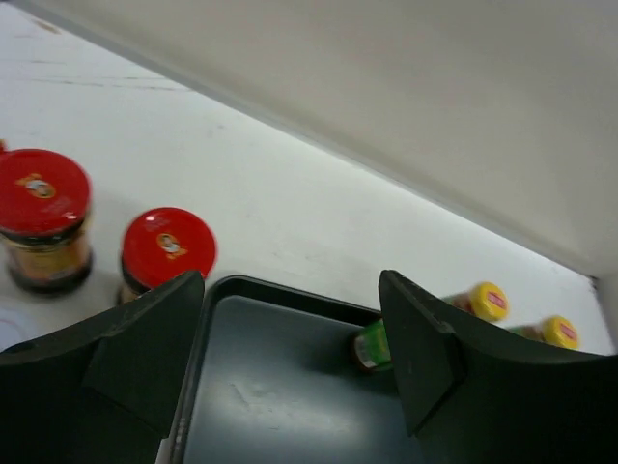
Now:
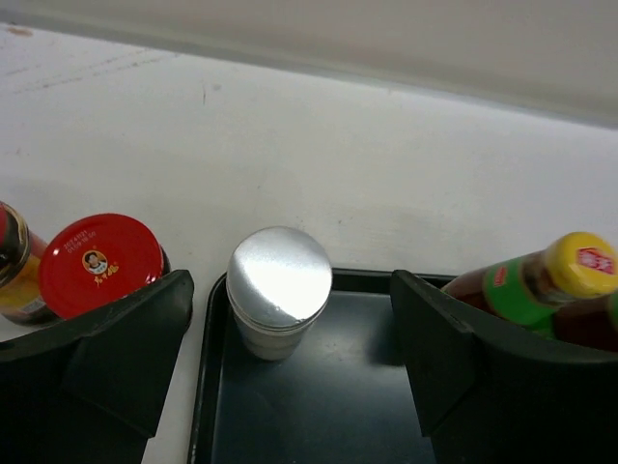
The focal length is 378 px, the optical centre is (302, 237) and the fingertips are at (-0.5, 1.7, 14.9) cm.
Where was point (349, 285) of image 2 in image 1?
[309, 307]
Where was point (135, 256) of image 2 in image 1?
[199, 246]
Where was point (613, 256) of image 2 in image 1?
[504, 299]
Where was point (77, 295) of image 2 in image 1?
[153, 265]
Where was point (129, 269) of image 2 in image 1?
[194, 255]
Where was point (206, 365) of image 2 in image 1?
[197, 354]
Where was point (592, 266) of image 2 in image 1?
[494, 303]
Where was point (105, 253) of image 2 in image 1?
[177, 238]
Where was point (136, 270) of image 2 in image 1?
[198, 257]
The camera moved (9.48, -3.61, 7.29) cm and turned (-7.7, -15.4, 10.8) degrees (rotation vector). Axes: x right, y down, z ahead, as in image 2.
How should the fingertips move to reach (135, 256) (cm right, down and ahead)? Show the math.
Match in image 1: (199, 246)
Lens distortion: small
Without the rotation = (199, 246) rotated by (7.7, 15.4, -10.8) degrees = (301, 205)
Shift in x = 301 - 135 = 166 px
Pixels from centre = 301 - 302 = -1 px
Depth = (focal length * move right - pixels from centre * move ahead) / shift = (378 * 9.48 - (-1) * 7.29) / 166 = (3583.44 - (-7.29)) / 166 = 3590.73 / 166 = 21.6 cm
Right of the camera = (x - centre x) * depth / focal length = (135 - 302) * 21.6 / 378 = -9.5 cm
Down from the camera = (y - centre y) * depth / focal length = (256 - 237) * 21.6 / 378 = 1.1 cm
From the fingertips = (right, down, depth) - fingertips = (-9.5, 1.1, 21.6) - (-0.5, 1.7, 14.9) = (-9.0, -0.6, 6.7) cm
If I closed now, would that point be between the fingertips? no
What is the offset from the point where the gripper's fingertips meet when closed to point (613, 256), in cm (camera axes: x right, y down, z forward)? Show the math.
Match in image 1: (504, 299)
Lens distortion: small
Without the rotation = (504, 299) rotated by (7.7, 15.4, -10.8) degrees = (664, 198)
Shift in y = 198 - 256 = -58 px
Pixels from centre = 198 - 237 = -39 px
Depth = (focal length * move down - pixels from centre * move ahead) / shift = (378 * (-3.61) - (-39) * 7.29) / (-58) = (-1364.58 - (-284.31)) / (-58) = -1080.27 / (-58) = 18.6 cm
Right of the camera ~ 15.6 cm
Down from the camera ~ 1.0 cm
From the fingertips = (right, down, depth) - fingertips = (15.6, 1.0, 18.6) - (-0.5, 1.7, 14.9) = (16.1, -0.7, 3.7) cm
If I closed now, would that point be between the fingertips? no
